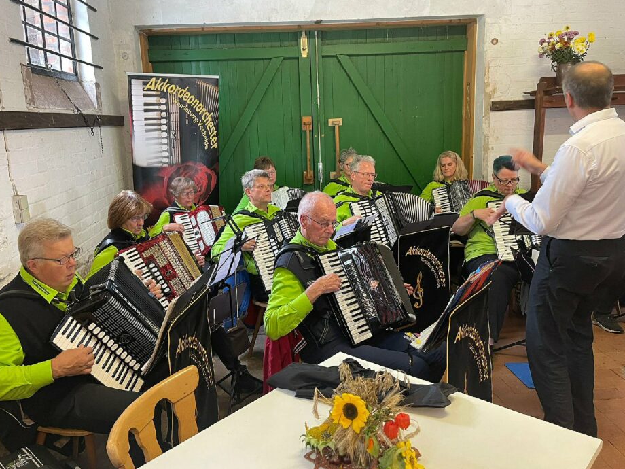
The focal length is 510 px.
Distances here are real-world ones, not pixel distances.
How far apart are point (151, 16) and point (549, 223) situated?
13.0 ft

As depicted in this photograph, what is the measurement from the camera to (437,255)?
3528mm

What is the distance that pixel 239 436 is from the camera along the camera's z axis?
1.48 m

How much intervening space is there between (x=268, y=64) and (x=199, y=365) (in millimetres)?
3545

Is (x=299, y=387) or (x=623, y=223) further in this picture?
(x=623, y=223)

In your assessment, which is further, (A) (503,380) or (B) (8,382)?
(A) (503,380)

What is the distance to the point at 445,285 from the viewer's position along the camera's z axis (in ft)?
11.7

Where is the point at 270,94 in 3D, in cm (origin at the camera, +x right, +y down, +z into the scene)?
(-43, -141, 508)

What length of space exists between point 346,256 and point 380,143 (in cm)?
306

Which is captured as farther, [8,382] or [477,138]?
[477,138]

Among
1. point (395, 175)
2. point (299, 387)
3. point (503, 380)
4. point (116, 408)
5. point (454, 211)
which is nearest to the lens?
point (299, 387)

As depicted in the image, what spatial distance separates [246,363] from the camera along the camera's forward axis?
3602 mm

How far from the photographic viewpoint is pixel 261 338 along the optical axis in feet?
13.3

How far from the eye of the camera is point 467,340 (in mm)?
2244

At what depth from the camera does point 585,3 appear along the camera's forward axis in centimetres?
480

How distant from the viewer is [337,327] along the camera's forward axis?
2.46m

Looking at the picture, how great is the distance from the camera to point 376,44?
16.5 feet

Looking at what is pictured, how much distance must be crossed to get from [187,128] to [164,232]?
1.57 metres

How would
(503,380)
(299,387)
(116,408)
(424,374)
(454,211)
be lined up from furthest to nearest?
(454,211)
(503,380)
(424,374)
(116,408)
(299,387)

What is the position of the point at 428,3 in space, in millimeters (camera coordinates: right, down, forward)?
(1081, -2162, 4738)

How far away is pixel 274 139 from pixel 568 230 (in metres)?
3.42

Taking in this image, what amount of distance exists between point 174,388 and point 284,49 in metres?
4.09

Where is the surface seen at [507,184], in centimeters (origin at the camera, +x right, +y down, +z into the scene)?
(148, -38, 389)
